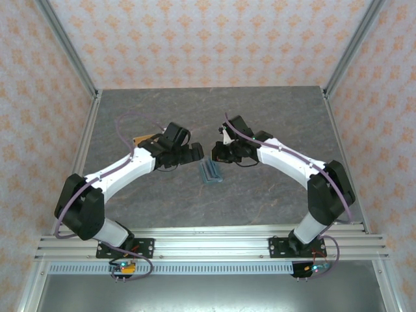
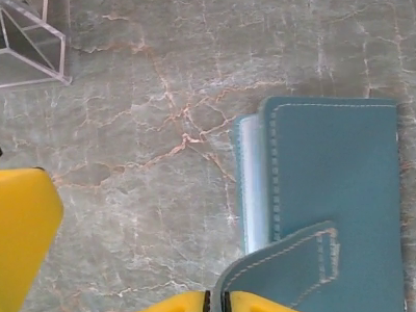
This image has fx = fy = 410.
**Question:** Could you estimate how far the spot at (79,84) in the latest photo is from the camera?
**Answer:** Approximately 28.8cm

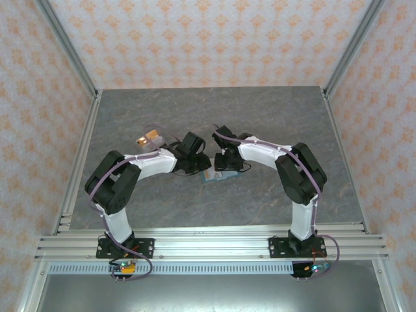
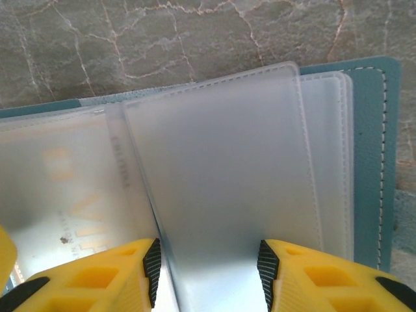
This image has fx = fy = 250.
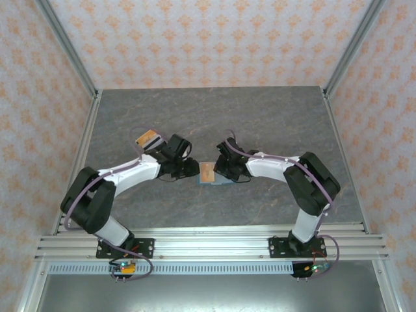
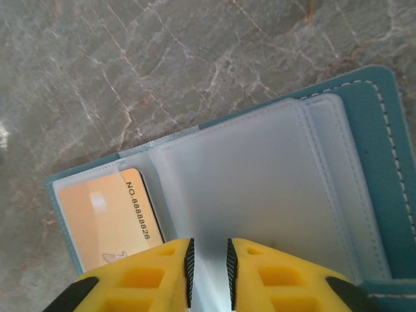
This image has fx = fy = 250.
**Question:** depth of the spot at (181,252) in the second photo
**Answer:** Approximately 24.9cm

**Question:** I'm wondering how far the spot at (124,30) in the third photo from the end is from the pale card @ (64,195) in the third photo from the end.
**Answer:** Approximately 6.1cm

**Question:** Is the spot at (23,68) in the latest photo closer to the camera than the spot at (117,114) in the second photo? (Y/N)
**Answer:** Y

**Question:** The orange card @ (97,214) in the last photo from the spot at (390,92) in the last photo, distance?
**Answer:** Approximately 11.8cm

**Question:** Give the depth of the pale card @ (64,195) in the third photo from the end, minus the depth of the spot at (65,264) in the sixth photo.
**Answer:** -6.9cm

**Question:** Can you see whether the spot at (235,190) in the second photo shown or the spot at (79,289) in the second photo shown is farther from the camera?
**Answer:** The spot at (79,289) in the second photo shown

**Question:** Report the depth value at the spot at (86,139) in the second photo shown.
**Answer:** Approximately 28.8cm

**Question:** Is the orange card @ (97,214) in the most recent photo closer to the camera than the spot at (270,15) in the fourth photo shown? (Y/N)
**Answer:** N

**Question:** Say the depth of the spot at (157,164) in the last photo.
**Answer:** Approximately 9.8cm

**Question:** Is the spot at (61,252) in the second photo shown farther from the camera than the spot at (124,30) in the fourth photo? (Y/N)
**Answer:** Y

